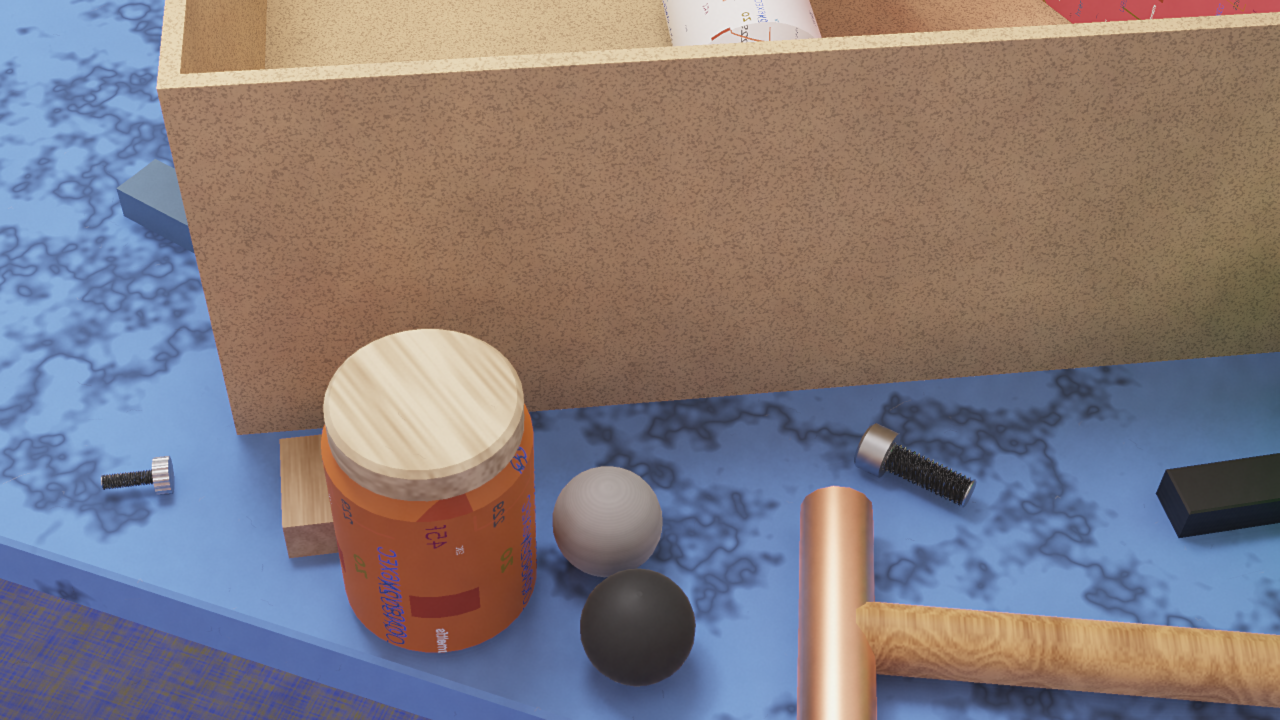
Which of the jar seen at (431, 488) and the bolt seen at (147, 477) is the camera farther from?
The bolt
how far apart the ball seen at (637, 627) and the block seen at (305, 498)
0.138m
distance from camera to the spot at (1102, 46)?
0.562m
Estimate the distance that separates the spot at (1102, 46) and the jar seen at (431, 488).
0.268m
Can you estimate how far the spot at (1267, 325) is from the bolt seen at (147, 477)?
0.449m
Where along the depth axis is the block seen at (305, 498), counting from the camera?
0.607m
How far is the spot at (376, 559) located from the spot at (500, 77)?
0.162m
